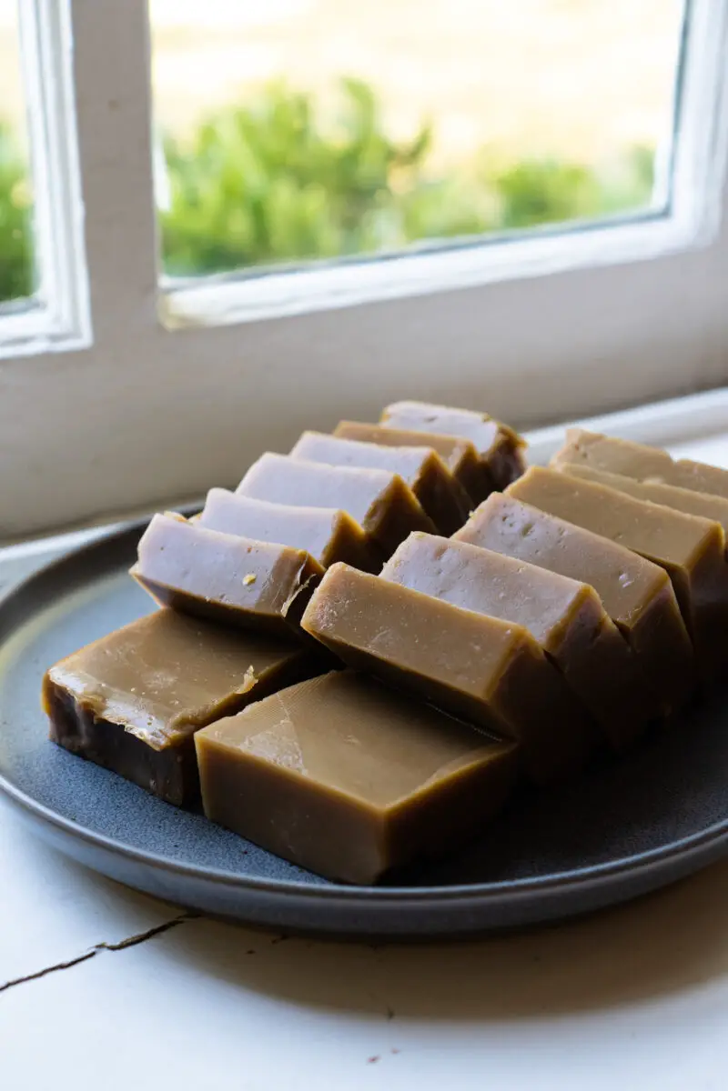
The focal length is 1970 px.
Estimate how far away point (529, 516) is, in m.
0.565
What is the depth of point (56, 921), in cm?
50.3
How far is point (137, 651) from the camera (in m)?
0.559
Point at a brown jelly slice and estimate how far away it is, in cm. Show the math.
Position in the image: (350, 775)
Edge pixels: (200, 767), (510, 786)
Size in the image = sqrt((510 - 200)**2 + (786 - 767)**2) = 311 px
Physical size ~ 8.0 cm
Distance = focal length * physical size / size in the image = 1970 * 8.0 / 311 = 50.7 cm
